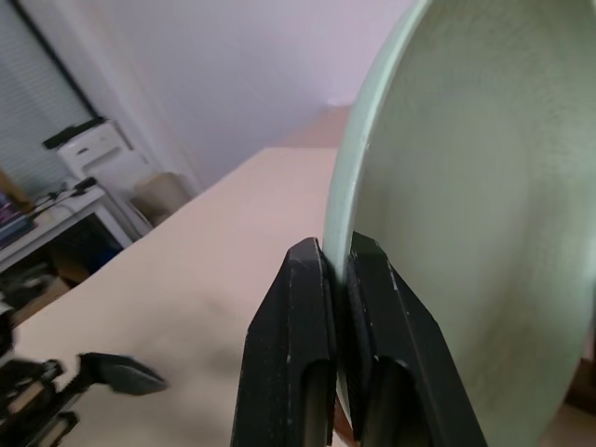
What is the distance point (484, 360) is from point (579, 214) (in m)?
0.091

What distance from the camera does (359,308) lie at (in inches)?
2.66

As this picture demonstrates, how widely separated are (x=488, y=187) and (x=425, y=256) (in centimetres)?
4.8

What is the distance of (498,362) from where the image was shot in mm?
162

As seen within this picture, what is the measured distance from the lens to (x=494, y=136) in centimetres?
14.5

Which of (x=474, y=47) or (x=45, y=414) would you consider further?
(x=45, y=414)

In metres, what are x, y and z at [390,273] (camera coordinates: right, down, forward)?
(0.019, 0.010, 0.072)

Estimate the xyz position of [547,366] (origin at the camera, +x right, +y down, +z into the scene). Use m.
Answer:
(0.118, 0.067, 0.169)

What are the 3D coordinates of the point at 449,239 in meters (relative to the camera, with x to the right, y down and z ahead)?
(0.058, 0.006, 0.135)

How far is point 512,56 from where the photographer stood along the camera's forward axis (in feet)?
0.440

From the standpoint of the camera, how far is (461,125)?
0.130m

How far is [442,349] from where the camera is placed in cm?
6.3

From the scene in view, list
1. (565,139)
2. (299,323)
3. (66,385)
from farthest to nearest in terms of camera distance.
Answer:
(66,385) > (565,139) > (299,323)

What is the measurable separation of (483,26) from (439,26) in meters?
0.025

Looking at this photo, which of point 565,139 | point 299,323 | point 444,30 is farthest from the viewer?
point 565,139

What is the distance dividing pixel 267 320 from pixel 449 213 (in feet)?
0.306

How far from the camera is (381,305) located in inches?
2.63

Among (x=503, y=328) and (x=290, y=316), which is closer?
(x=290, y=316)

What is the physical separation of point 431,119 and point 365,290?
0.076 meters

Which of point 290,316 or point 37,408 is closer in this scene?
point 290,316

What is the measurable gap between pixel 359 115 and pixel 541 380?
16.3 cm

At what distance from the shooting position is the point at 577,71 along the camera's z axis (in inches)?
5.96

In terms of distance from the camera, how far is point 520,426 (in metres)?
0.150
